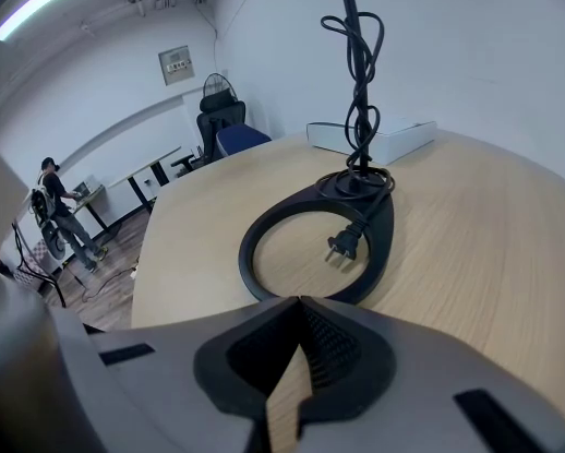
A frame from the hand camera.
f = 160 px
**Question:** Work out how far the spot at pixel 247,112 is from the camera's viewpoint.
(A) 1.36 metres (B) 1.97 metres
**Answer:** B

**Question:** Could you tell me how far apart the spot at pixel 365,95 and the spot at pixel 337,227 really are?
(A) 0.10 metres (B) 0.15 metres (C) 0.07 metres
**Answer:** B

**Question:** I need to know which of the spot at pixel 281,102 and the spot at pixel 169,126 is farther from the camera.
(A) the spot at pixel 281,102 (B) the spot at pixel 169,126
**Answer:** B

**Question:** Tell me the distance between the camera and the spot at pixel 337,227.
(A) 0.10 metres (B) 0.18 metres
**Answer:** B

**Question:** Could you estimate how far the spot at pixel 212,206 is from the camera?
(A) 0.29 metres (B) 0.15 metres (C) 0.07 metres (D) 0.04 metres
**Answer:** A

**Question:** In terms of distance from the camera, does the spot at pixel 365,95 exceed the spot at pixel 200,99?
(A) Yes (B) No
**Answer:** B

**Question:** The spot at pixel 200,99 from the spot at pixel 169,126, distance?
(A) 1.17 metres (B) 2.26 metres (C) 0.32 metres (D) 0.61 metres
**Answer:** D

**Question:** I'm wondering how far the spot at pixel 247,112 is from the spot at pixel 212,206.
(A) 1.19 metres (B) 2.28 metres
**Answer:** B

